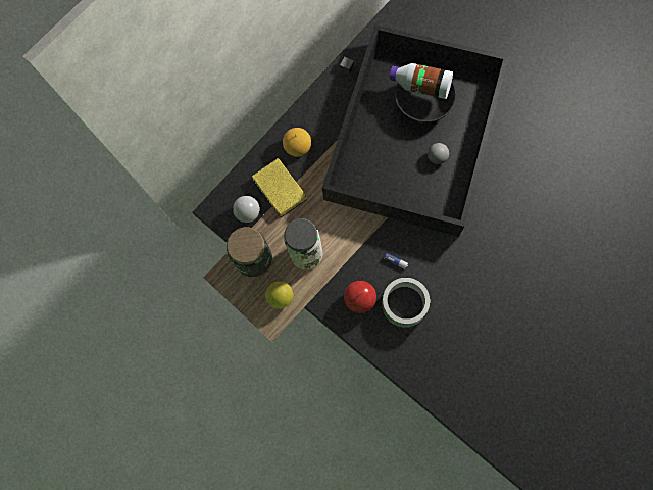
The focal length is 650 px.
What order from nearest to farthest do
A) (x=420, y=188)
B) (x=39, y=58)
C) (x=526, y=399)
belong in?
(x=39, y=58)
(x=526, y=399)
(x=420, y=188)

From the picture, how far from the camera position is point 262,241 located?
128.8cm

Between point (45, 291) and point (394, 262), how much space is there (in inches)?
51.32

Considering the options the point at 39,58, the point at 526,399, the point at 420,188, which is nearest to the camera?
the point at 39,58

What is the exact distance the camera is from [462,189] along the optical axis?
1411 mm

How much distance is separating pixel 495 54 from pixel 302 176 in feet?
1.616

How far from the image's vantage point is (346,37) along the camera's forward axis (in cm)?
222.6

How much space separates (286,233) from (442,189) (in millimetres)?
380

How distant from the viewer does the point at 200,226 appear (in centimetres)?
215.7

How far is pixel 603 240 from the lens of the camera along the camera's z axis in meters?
1.370

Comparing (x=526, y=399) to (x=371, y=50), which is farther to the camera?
(x=371, y=50)

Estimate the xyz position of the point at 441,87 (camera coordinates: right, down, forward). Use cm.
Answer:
(24.1, -33.1, 137.4)

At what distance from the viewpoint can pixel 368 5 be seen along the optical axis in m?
2.205

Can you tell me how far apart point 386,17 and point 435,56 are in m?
0.163

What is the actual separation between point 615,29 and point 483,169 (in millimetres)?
469

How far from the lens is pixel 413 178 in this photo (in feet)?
4.671

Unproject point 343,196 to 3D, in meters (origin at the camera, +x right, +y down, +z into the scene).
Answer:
(0.035, -0.101, 1.362)

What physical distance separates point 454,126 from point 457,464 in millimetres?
1027

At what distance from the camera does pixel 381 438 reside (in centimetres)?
195.0

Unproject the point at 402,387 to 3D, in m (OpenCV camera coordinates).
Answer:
(0.152, 0.285, 1.308)

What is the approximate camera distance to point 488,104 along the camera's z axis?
1462mm

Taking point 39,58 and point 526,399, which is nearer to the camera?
point 39,58
